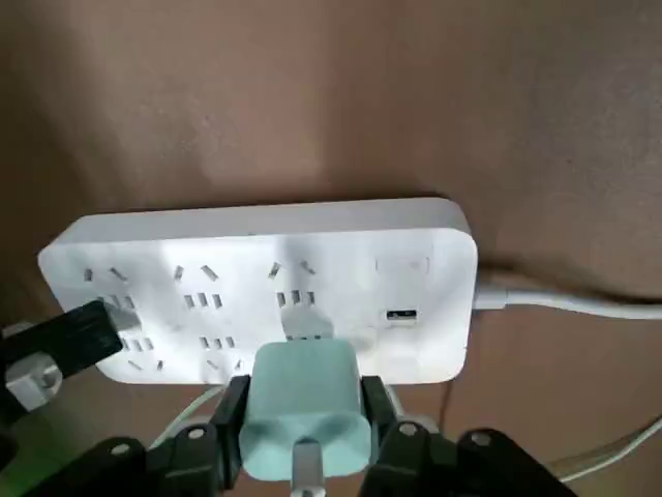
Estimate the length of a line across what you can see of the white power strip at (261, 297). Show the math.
Real span ≈ 18.0 cm
Edge pixels: (62, 306), (473, 288)
Apparent span = sqrt((473 - 62)^2 + (306 - 288)^2) = 411 px
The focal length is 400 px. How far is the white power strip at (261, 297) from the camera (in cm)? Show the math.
Distance from the camera = focal length * real span / apparent span = 400 * 18.0 / 411 = 17.5 cm
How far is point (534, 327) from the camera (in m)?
0.210
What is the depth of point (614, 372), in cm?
22.6
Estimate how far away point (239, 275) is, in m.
0.164
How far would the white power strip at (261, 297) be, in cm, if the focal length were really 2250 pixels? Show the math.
Distance from the camera = focal length * real span / apparent span = 2250 * 18.0 / 411 = 98.5 cm
